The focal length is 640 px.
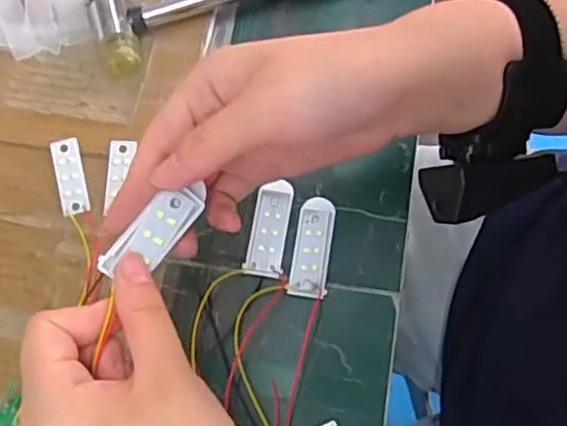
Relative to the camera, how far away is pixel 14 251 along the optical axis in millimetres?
368

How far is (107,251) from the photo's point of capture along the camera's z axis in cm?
27.5

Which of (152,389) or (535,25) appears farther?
(535,25)

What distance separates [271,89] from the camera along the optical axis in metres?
0.256

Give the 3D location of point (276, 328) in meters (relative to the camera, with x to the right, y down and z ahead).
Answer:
(-0.004, 0.064, 0.352)

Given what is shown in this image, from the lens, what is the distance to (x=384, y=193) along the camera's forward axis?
37.1cm

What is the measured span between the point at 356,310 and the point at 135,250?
0.445 ft

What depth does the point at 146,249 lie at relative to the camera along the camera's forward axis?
27.8cm

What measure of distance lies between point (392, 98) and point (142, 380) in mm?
153

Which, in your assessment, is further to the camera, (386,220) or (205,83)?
(386,220)

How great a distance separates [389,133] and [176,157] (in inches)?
3.80

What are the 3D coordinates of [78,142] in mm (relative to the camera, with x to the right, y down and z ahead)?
(-124, -42, 385)

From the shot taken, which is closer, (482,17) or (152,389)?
(152,389)

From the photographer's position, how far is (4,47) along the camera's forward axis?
399 mm

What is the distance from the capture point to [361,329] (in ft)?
1.151

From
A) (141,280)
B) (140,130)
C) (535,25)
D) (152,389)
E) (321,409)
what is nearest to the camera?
(152,389)

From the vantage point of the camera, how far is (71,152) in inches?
15.10

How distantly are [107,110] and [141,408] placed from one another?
0.222 meters

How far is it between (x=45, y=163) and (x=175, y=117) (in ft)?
0.482

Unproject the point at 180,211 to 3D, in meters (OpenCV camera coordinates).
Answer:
(-0.046, 0.000, 0.282)

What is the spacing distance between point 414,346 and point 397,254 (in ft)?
0.637

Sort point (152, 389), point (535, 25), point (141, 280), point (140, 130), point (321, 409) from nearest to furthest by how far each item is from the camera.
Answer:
point (152, 389) → point (141, 280) → point (535, 25) → point (321, 409) → point (140, 130)

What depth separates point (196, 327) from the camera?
1.129 feet
